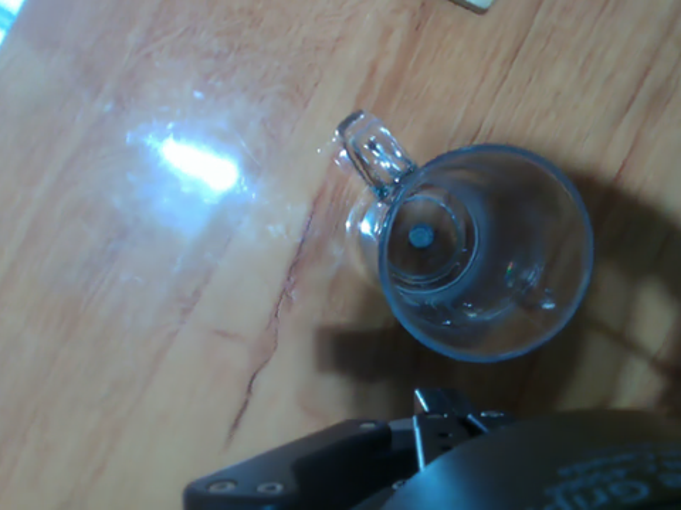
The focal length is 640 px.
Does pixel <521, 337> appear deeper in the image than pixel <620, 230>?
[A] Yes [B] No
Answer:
B
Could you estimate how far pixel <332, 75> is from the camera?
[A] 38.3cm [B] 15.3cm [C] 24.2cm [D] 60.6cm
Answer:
A
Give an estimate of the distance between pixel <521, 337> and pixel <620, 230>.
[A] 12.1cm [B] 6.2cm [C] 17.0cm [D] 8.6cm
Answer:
C
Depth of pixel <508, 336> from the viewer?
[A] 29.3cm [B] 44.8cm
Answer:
A
